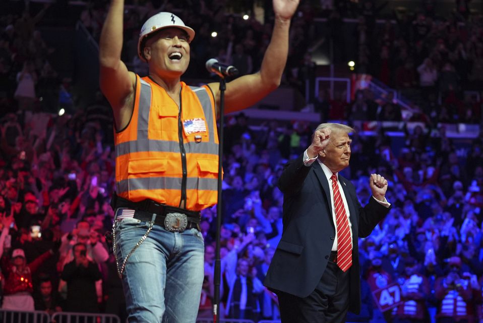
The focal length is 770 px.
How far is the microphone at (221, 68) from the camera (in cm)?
445.3
